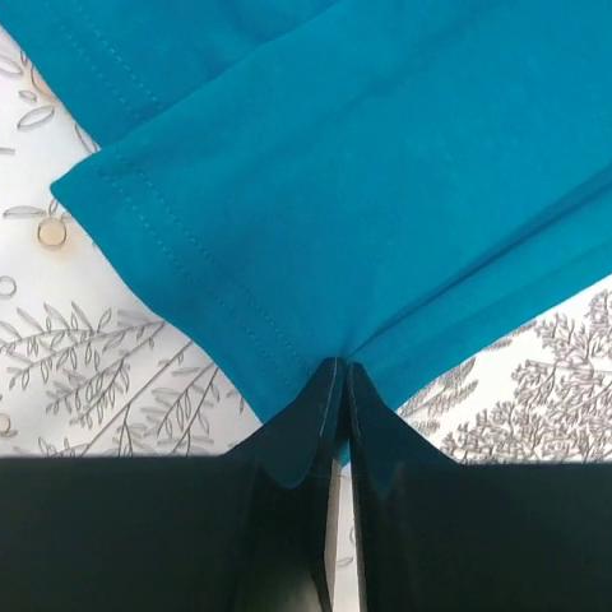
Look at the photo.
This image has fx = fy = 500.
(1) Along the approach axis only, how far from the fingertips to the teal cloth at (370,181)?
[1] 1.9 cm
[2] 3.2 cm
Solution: 2
